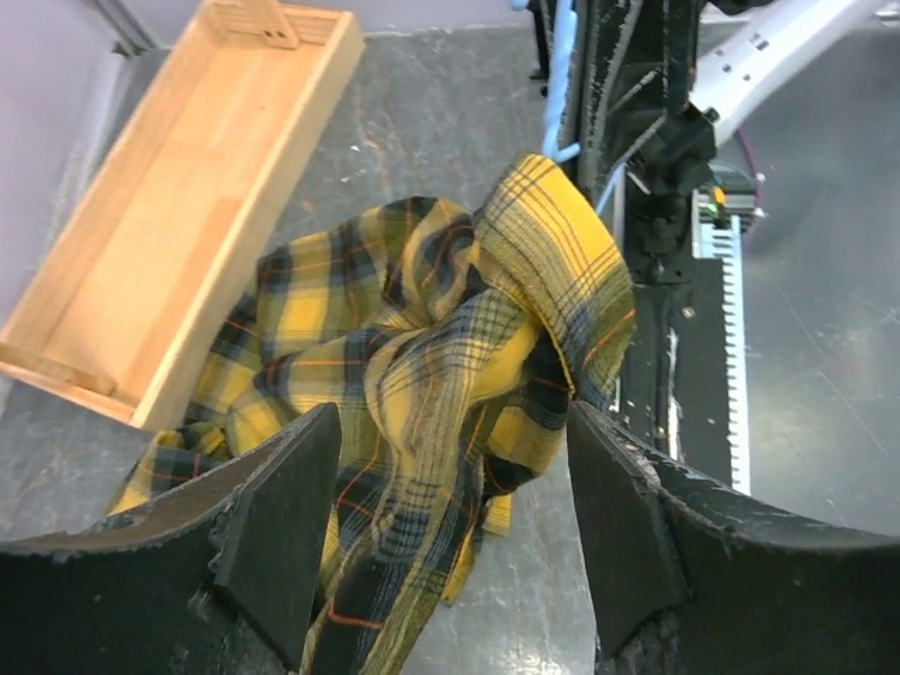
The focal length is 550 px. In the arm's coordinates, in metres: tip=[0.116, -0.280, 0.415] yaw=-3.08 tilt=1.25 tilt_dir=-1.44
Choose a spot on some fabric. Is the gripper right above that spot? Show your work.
Fabric: at (452, 329)
Going straight down, the gripper lands at: (464, 423)
Gap right in the picture ≈ -0.003 m
Gap up in the picture ≈ 0.029 m
Picture right, in the arm's axes = (cos(yaw), sin(yaw)) = (cos(-3.08), sin(-3.08)) = (-0.998, -0.062)
Picture up, in the arm's axes = (-sin(yaw), cos(yaw)) = (0.062, -0.998)
Move = gap right · picture right + gap up · picture up = -0.003 · (-0.998, -0.062) + 0.029 · (0.062, -0.998) = (0.005, -0.029) m
Goal = tip + move = (0.116, -0.280) + (0.005, -0.029) = (0.121, -0.309) m
Distance to move = √(0.005² + (-0.029)²) = 0.029 m
Lined up (within 0.02 m)? 0.029 ≥ 0.02, so no
